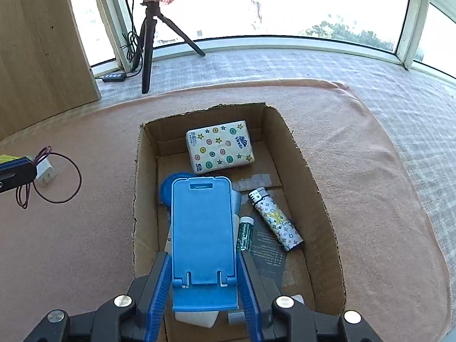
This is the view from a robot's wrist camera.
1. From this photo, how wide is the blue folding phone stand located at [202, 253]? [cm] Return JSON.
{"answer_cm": 3}
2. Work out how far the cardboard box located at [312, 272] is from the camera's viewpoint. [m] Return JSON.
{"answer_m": 0.21}
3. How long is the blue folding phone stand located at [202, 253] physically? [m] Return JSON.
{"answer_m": 0.08}
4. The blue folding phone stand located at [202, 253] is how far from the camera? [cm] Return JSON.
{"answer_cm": 12}
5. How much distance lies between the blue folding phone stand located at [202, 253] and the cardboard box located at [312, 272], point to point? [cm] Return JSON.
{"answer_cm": 15}
